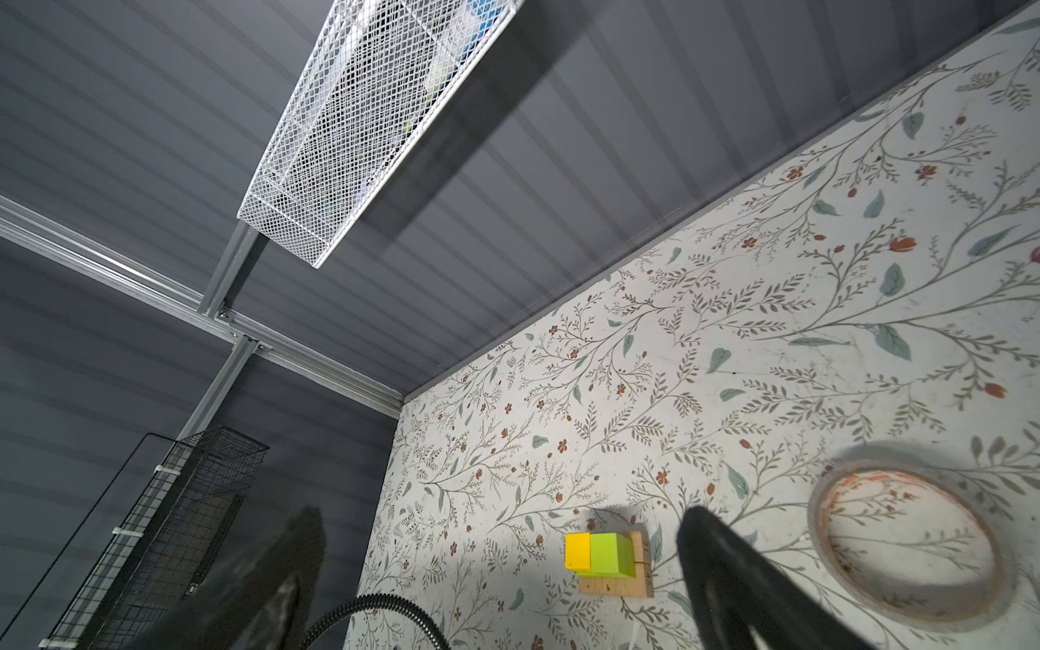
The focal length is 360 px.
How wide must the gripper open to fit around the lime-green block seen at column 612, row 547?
About 3.9 cm
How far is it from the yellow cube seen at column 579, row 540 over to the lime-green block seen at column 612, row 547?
About 3.8 cm
